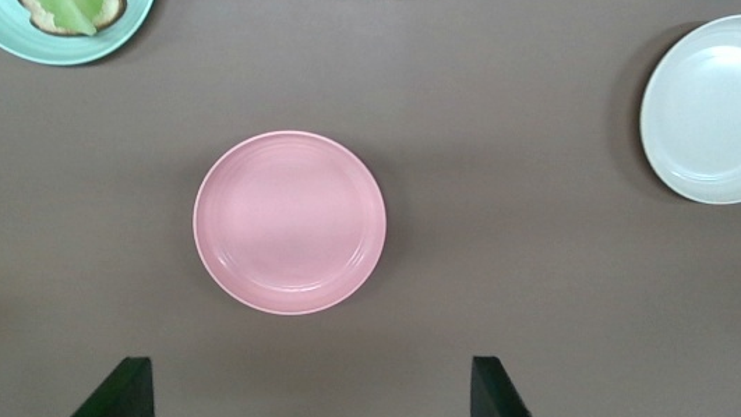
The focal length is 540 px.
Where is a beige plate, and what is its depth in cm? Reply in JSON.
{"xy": [720, 109], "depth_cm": 56.3}
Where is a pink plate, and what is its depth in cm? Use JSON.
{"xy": [289, 222], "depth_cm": 57.8}
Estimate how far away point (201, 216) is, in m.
0.554
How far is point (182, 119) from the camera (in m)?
0.554
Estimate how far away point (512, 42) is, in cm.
55.1
